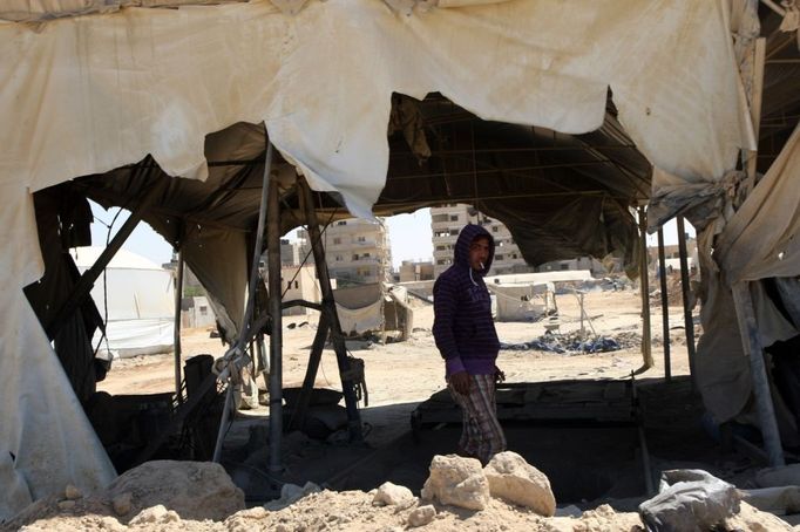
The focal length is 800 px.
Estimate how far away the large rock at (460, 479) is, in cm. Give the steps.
Edge pixels: (420, 491), (489, 491)
Physical span ≈ 29.9 cm
Apparent span = 489 - 420 = 69 px
Depth = focal length × physical span / apparent span = 800 × 29.9 / 69 = 346.7 cm
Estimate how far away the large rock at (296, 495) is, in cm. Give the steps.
Edge pixels: (263, 507), (314, 483)
Physical span ≈ 31.2 cm
Apparent span = √((314 - 263)² + (507 - 483)²) = 56 px
Depth = focal length × physical span / apparent span = 800 × 31.2 / 56 = 445.7 cm
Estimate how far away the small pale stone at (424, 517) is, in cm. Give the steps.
Edge pixels: (407, 520), (437, 512)
Physical span ≈ 12.9 cm
Apparent span = √((437 - 407)² + (520 - 512)²) = 31 px
Depth = focal length × physical span / apparent span = 800 × 12.9 / 31 = 332.9 cm
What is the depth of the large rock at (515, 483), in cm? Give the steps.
Edge pixels: (484, 468), (554, 496)
Physical span ≈ 34.1 cm
Apparent span = √((554 - 484)² + (496 - 468)²) = 75 px
Depth = focal length × physical span / apparent span = 800 × 34.1 / 75 = 363.7 cm
